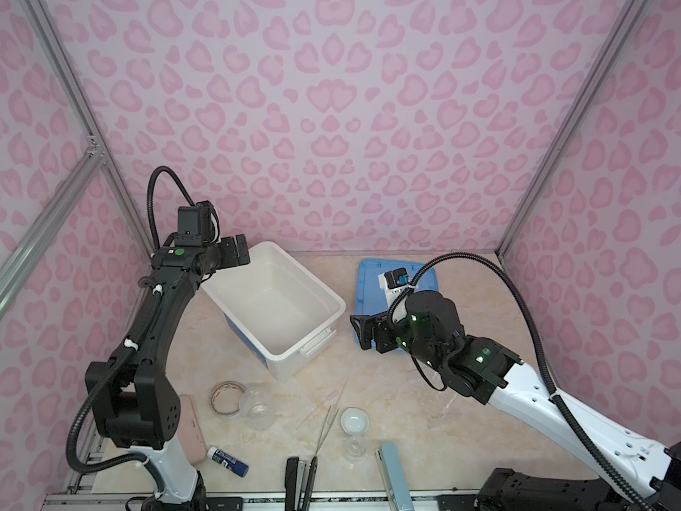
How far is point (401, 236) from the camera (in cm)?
121.9
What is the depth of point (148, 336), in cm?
50.4
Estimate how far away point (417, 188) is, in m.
1.080
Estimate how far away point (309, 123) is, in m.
0.938
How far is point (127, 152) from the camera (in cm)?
98.0
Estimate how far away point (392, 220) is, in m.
1.171
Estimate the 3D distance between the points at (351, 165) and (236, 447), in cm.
78.8
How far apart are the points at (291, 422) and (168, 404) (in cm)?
43.9
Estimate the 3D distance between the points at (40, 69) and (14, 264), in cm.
42.8
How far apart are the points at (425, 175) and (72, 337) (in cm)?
102.0
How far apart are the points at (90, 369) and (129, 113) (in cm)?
70.8
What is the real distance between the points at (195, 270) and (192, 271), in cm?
1.6
